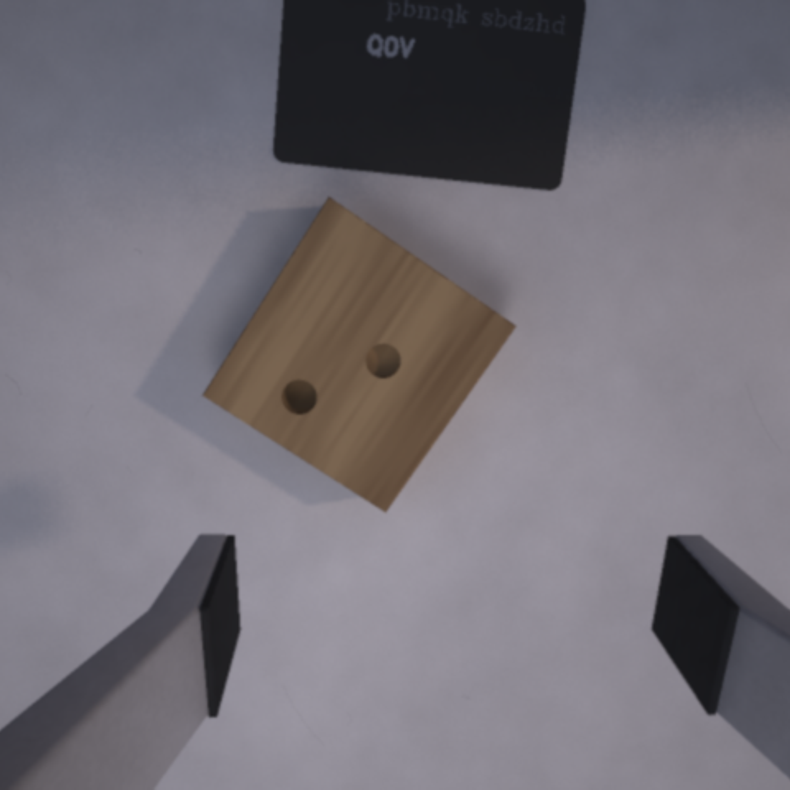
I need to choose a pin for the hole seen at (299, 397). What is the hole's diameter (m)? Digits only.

0.01

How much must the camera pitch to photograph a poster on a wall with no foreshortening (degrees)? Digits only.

81

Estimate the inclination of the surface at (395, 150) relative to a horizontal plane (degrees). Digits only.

0

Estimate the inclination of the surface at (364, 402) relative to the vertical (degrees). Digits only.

90

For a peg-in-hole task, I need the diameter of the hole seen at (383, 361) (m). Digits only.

0.01

